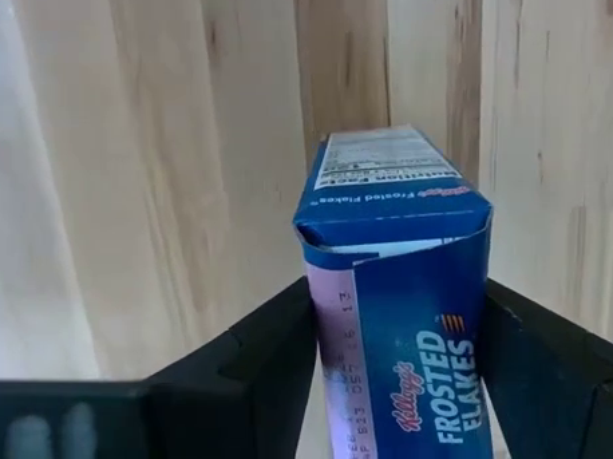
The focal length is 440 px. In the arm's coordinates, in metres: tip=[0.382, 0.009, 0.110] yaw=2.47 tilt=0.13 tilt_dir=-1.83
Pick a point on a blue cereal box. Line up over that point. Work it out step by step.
Blue cereal box: pixel (391, 216)
Spot straight below the gripper: (400, 297)
Gap right in the picture ≈ -0.003 m
Gap up in the picture ≈ 0.026 m
Picture right, in the arm's axes = (cos(yaw), sin(yaw)) = (cos(2.47), sin(2.47)) = (-0.783, 0.622)
Picture up, in the arm's axes = (-sin(yaw), cos(yaw)) = (-0.622, -0.783)
Move = gap right * picture right + gap up * picture up = -0.003 * (-0.783, 0.622) + 0.026 * (-0.622, -0.783) = (-0.014, -0.022) m
Goal = tip + move = (0.382, 0.009) + (-0.014, -0.022) = (0.368, -0.013) m
Distance to move = sqrt((-0.014)^2 + (-0.022)^2) = 0.026 m
Lined up before the move (within 0.02 m)? 0.026 >= 0.02, so no
